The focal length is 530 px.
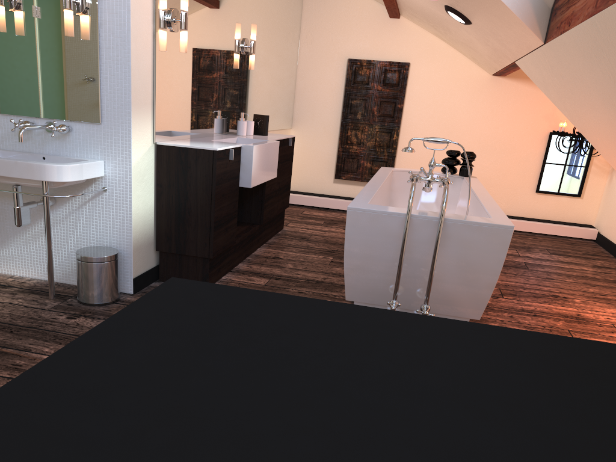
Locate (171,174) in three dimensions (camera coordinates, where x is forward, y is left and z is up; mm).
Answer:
(3053, 780, 444)

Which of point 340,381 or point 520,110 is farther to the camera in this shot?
point 520,110

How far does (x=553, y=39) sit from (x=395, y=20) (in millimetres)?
3068

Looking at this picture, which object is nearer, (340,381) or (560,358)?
(340,381)

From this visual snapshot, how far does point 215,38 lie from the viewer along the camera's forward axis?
362 centimetres

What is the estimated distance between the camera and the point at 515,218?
5.70 metres

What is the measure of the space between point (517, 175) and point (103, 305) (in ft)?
14.8

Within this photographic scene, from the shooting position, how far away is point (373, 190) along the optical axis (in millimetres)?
3220

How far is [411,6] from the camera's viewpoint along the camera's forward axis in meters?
4.74

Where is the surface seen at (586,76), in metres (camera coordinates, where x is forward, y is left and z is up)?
(2.62, -1.37, 0.87)

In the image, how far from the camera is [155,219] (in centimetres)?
318

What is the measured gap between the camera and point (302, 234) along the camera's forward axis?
4.76 meters

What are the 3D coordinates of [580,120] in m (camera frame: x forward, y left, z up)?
(3.16, -1.62, 0.79)

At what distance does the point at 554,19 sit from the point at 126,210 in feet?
8.37

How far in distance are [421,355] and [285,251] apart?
339 cm

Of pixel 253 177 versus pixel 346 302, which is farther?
pixel 253 177

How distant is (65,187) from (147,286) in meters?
0.72

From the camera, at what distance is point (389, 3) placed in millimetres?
4837

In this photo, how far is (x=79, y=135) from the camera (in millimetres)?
2835

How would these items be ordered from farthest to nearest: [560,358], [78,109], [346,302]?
[346,302] → [78,109] → [560,358]

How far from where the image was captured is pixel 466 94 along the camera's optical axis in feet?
18.3

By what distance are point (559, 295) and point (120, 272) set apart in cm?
289

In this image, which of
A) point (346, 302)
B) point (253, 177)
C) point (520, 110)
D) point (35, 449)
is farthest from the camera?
point (520, 110)
